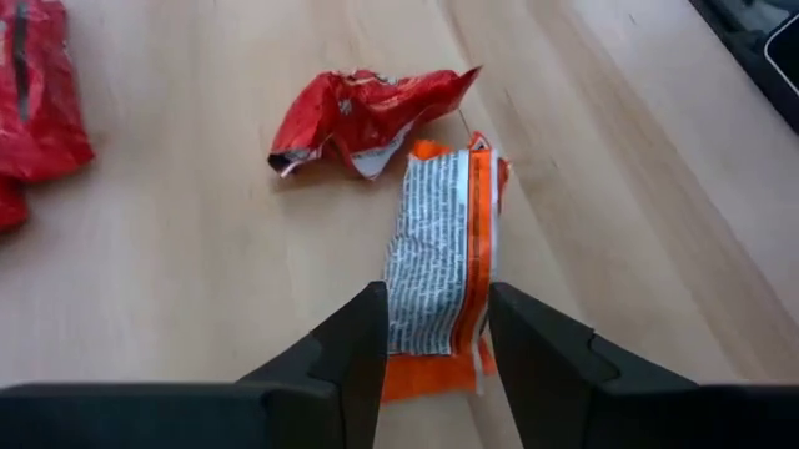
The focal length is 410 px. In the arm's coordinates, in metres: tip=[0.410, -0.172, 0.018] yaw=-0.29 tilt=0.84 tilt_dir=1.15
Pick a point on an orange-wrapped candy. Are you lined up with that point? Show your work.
Orange-wrapped candy: at (440, 243)
Spot straight below the gripper: (440, 298)
Error right in the image ~ -0.001 m
Error up in the image ~ 0.014 m
Image right, in the arm's axes = (cos(yaw), sin(yaw)) = (cos(-0.29), sin(-0.29)) = (0.958, -0.286)
Image up, in the arm's axes = (-sin(yaw), cos(yaw)) = (0.286, 0.958)
Move = error right * image right + error up * image up = -0.001 * (0.958, -0.286) + 0.014 * (0.286, 0.958) = (0.003, 0.014) m
Goal = tip + move = (0.410, -0.172) + (0.003, 0.014) = (0.413, -0.158) m
Length of the move = sqrt(0.003**2 + 0.014**2) = 0.014 m
Lined up (within 0.02 m)? 0.014 < 0.02, so yes
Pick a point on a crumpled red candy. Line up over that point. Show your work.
Crumpled red candy: at (362, 115)
Spot straight below the gripper: (440, 298)
Error right in the image ~ -0.024 m
Error up in the image ~ 0.060 m
Image right, in the arm's axes = (cos(yaw), sin(yaw)) = (cos(-0.29), sin(-0.29)) = (0.958, -0.286)
Image up, in the arm's axes = (-sin(yaw), cos(yaw)) = (0.286, 0.958)
Move = error right * image right + error up * image up = -0.024 * (0.958, -0.286) + 0.060 * (0.286, 0.958) = (-0.006, 0.064) m
Goal = tip + move = (0.410, -0.172) + (-0.006, 0.064) = (0.404, -0.108) m
Length of the move = sqrt((-0.006)**2 + 0.064**2) = 0.064 m
Lined up already (within 0.02 m)? 0.064 >= 0.02, so no
